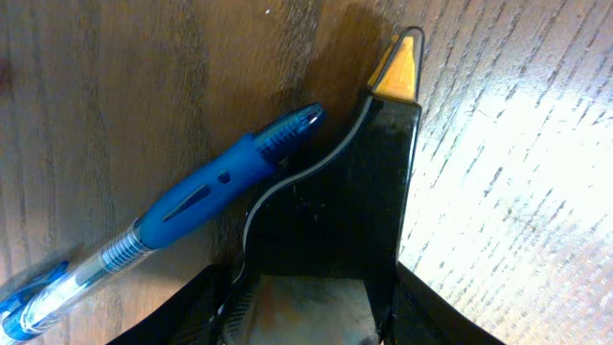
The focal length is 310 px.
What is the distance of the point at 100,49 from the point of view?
0.235 feet

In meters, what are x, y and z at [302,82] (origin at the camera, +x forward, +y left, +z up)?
(0.074, 0.000, 0.021)

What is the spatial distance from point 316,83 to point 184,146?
0.124 feet

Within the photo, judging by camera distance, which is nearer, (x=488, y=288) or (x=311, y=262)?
(x=311, y=262)

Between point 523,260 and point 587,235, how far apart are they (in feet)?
0.061

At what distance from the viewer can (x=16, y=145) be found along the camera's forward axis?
3.24 inches

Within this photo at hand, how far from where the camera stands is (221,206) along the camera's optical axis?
79mm

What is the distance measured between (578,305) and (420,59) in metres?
0.101

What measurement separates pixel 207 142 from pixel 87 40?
0.114 feet

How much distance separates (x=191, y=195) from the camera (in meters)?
0.077

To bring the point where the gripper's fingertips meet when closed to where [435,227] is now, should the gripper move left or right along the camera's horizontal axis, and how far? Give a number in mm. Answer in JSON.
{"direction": "right", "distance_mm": 39}

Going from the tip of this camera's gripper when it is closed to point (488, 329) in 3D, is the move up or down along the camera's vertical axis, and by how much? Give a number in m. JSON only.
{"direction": "down", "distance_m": 0.020}

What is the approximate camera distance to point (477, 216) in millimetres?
89

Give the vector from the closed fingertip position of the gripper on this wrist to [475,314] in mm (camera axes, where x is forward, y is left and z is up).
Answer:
(10, -59, -14)

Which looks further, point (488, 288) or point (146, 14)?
point (488, 288)

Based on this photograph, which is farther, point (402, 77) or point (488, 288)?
point (488, 288)

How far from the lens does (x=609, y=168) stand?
0.268 ft

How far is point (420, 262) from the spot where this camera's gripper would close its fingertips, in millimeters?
37

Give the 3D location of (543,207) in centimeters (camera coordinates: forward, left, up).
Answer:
(8.7, -6.8, -1.0)

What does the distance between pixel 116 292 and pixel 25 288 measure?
2.6cm

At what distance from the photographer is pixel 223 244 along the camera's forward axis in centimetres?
9.3

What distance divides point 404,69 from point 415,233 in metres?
0.050

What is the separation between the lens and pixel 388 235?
0.074m

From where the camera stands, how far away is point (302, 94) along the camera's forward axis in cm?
7.5

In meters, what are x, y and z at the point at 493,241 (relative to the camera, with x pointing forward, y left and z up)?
(0.092, -0.057, -0.021)
